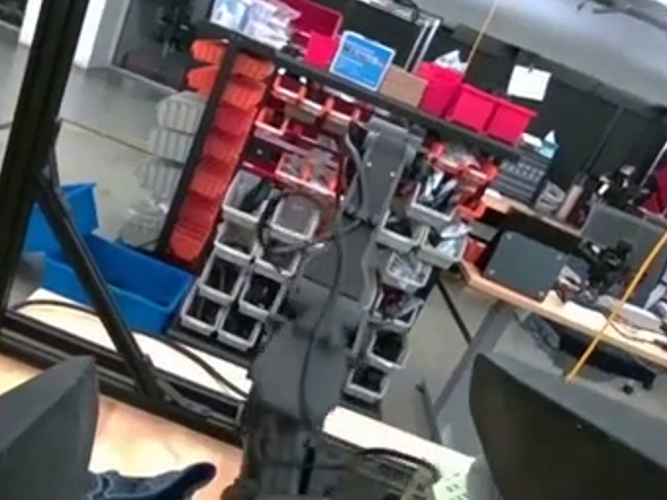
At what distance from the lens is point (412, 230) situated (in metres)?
2.510

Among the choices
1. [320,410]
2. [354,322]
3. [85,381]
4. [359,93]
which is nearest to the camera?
[85,381]

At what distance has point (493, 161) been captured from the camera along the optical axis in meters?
2.539

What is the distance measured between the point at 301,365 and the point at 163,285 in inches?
95.14

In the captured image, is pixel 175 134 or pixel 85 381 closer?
pixel 85 381

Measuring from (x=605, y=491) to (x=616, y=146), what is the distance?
5.849 meters

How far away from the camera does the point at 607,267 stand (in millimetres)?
3166

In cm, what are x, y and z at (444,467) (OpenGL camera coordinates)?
(10.3, -20.9, -62.4)

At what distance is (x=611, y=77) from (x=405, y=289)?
3.640m

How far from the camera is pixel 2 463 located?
63 millimetres

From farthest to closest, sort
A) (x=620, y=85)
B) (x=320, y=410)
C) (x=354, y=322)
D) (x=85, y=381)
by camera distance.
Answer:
(x=620, y=85) > (x=354, y=322) > (x=320, y=410) > (x=85, y=381)

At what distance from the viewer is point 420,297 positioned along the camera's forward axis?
103.03 inches

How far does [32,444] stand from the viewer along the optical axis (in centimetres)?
7.1

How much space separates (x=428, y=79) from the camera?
2416mm

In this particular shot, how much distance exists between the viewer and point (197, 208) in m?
2.953

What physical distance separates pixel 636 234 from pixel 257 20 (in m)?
2.136

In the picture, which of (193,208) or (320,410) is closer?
(320,410)

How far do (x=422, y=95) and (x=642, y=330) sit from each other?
137.1 cm

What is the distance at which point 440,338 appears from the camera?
4.151m

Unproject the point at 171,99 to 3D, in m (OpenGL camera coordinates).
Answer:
(-0.788, 0.733, -2.993)

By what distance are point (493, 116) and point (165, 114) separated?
4.856 ft

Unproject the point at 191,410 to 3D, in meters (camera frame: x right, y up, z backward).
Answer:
(-0.176, -0.199, -0.756)

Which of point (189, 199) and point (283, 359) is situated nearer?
point (283, 359)
